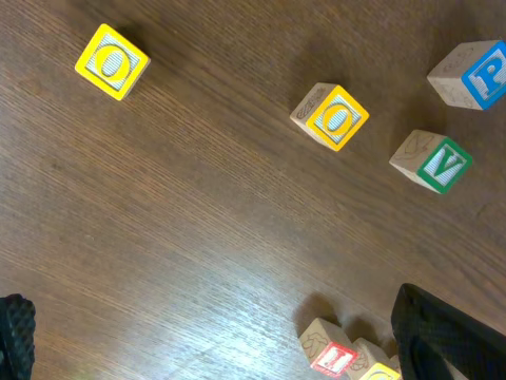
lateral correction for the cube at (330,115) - 3.1 inches to the right.
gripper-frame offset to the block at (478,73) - 6.8 inches to the right / 1.8 inches up / 5.9 inches forward.
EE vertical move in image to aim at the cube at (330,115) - Up.
